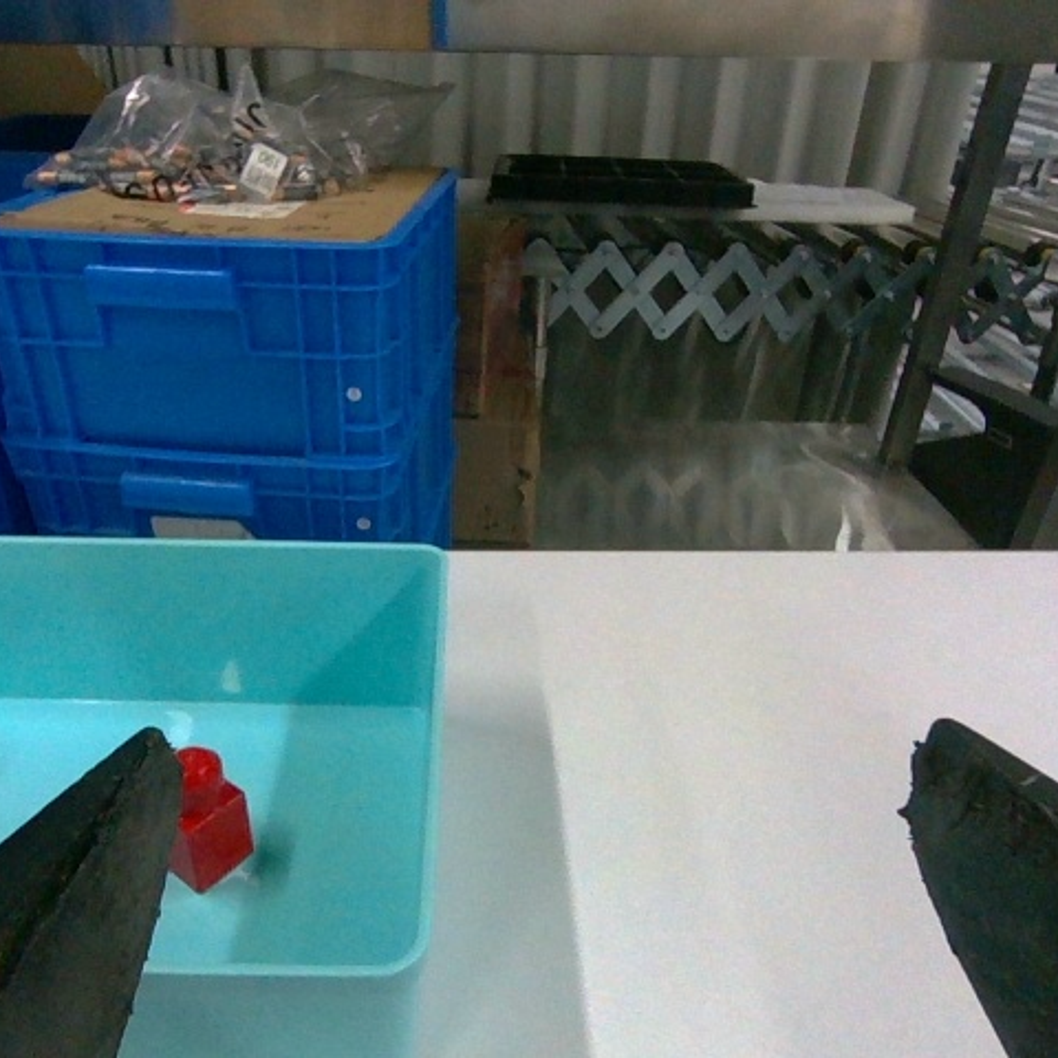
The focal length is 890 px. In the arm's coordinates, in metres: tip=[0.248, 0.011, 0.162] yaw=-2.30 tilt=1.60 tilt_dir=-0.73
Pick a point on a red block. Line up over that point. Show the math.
Red block: pixel (214, 825)
Where the gripper would land: below the picture
Offset right in the picture ≈ -0.110 m
Offset up in the picture ≈ 0.192 m
Picture right, in the arm's axes = (cos(yaw), sin(yaw)) = (cos(-2.30), sin(-2.30)) = (-0.666, -0.746)
Picture up, in the arm's axes = (-sin(yaw), cos(yaw)) = (0.746, -0.666)
Move = offset right × picture right + offset up × picture up = -0.110 × (-0.666, -0.746) + 0.192 × (0.746, -0.666) = (0.216, -0.046) m
Goal = tip + move = (0.248, 0.011) + (0.216, -0.046) = (0.464, -0.035) m
Distance to move = √(0.216² + (-0.046)²) = 0.221 m
Lined up already (within 0.02 m)? 0.221 ≥ 0.02, so no
